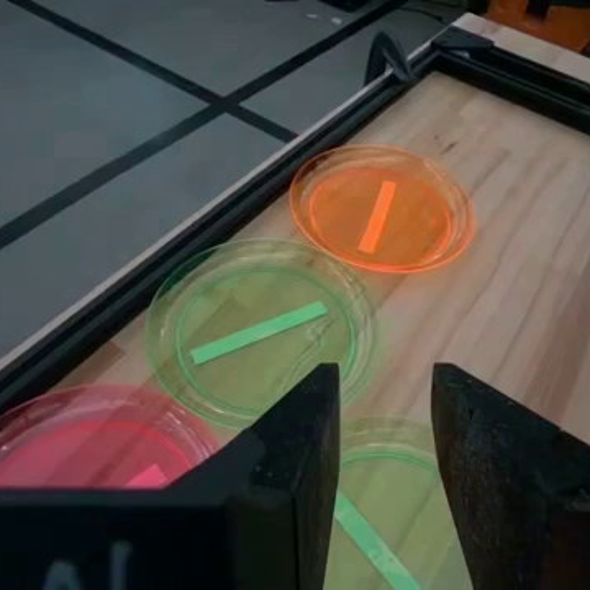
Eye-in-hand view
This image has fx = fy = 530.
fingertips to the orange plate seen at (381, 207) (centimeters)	37
